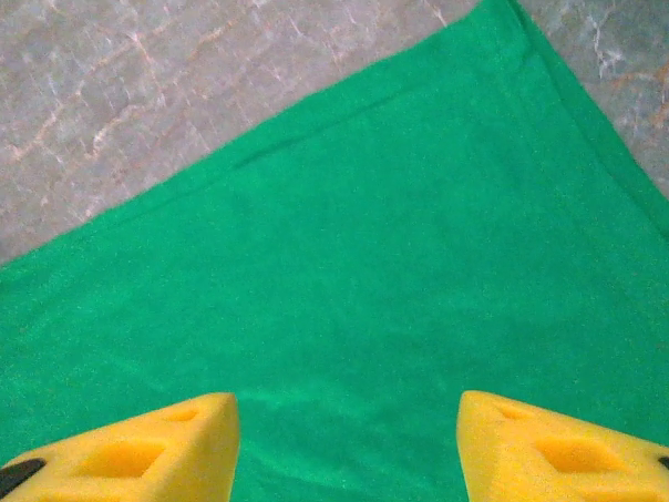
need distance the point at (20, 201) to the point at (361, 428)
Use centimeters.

I'd say 25.1 centimeters.

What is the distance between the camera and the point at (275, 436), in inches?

Estimated at 7.8 inches.

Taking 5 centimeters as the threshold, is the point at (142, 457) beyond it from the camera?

Yes.

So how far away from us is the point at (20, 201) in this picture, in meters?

It's roughly 0.274 meters from the lens.

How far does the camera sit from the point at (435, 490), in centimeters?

Roughly 17.3 centimeters from the viewpoint.

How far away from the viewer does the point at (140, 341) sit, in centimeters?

That's 23.0 centimeters.

